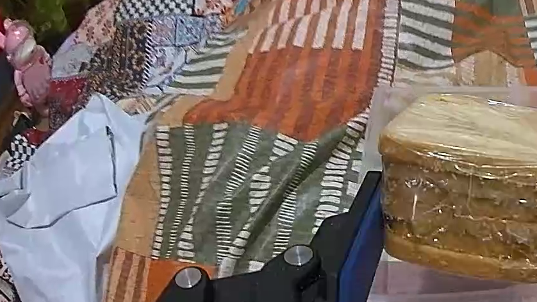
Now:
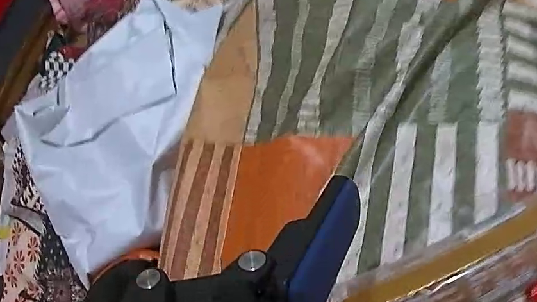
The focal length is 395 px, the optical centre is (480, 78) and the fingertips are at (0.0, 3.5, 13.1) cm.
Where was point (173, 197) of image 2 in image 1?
[105, 292]
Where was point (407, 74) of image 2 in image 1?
[255, 219]
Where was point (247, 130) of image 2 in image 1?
[153, 246]
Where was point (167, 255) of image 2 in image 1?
out of view
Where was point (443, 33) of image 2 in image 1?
[288, 180]
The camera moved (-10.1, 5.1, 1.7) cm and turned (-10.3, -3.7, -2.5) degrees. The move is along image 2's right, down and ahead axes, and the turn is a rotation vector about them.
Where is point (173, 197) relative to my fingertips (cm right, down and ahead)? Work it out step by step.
Match in image 1: (105, 292)
Lens distortion: too large to triangulate
Depth by eye ≈ 23.1 cm
Right of the camera ≈ -24.3 cm
Down from the camera ≈ 9.4 cm
Offset = (right, down, depth) - fingertips = (-24.3, 9.4, 23.1) - (0.0, 3.5, 13.1) = (-24.3, 5.9, 10.0) cm
If I closed now, would that point be between the fingertips? no
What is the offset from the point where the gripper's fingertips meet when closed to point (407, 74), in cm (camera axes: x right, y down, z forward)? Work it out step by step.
Match in image 1: (255, 219)
Lens distortion: too large to triangulate
Depth by eye ≈ 23.7 cm
Right of the camera = (x - centre x) * depth / focal length = (407 - 480) * 23.7 / 395 = -4.4 cm
Down from the camera = (y - centre y) * depth / focal length = (74 - 78) * 23.7 / 395 = -0.2 cm
Offset = (right, down, depth) - fingertips = (-4.4, -0.2, 23.7) - (0.0, 3.5, 13.1) = (-4.4, -3.7, 10.6) cm
If I closed now, would that point be between the fingertips? no
